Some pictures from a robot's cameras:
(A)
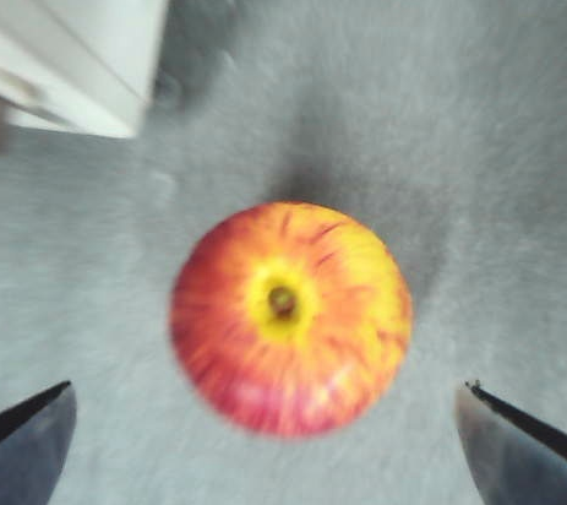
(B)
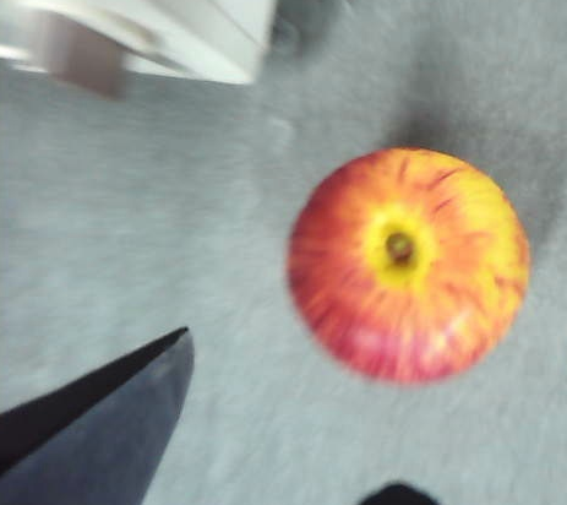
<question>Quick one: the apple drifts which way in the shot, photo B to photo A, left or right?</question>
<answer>left</answer>
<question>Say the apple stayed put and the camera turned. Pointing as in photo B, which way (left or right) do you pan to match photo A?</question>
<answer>right</answer>
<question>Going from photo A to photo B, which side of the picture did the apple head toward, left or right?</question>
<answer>right</answer>
